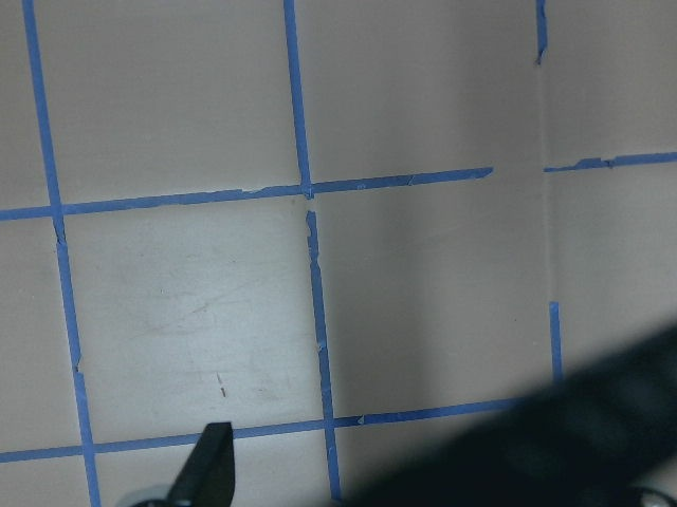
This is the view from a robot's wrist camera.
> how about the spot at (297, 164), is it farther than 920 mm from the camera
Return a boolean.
false
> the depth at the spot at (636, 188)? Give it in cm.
Looks like 50.2 cm.
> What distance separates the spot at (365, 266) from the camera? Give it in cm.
49.3 cm from the camera.
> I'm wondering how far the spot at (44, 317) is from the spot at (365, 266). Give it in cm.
Roughly 31.8 cm in a straight line.
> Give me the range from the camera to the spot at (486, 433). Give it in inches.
It's about 20.3 in away.
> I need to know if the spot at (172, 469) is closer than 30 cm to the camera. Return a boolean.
false
